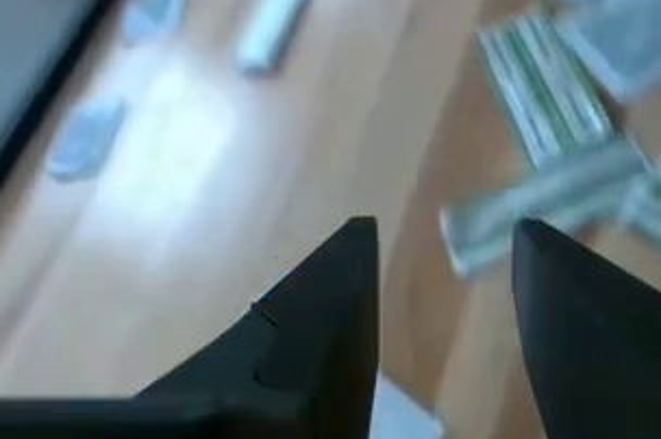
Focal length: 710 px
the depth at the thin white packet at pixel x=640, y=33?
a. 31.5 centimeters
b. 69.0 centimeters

a.

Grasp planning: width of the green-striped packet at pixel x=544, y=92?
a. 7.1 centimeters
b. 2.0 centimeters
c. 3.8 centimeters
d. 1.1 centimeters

c.

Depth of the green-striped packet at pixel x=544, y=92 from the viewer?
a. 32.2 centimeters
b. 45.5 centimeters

a.

